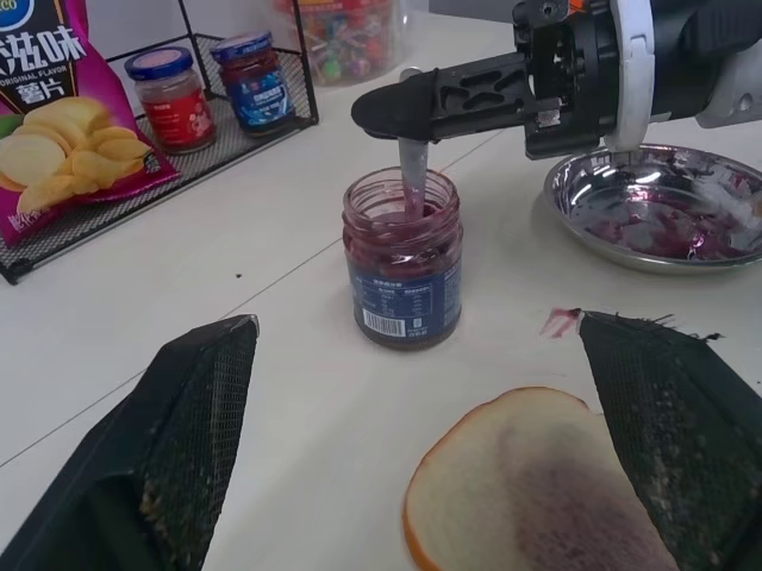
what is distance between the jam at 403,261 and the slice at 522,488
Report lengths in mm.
Approx. 104 millimeters.
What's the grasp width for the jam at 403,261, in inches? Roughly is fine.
Approx. 2 inches.
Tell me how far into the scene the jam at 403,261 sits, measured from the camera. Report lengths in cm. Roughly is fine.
Approx. 21 centimeters.
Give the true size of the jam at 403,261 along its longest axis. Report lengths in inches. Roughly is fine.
Approx. 3 inches.
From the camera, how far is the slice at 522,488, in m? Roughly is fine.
Approx. 0.18 meters.
